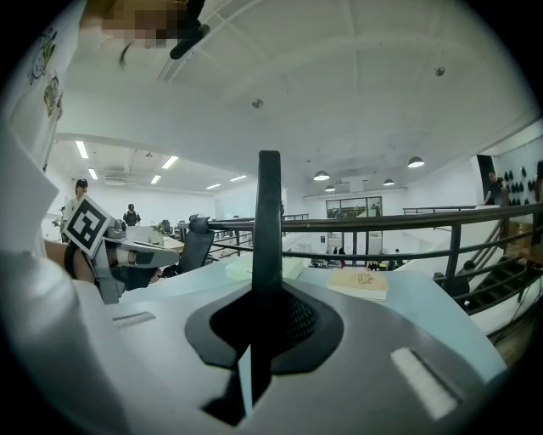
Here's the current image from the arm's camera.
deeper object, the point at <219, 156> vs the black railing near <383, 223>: point at <219, 156>
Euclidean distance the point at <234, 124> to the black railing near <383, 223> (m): 2.88
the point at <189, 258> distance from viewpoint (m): 1.10
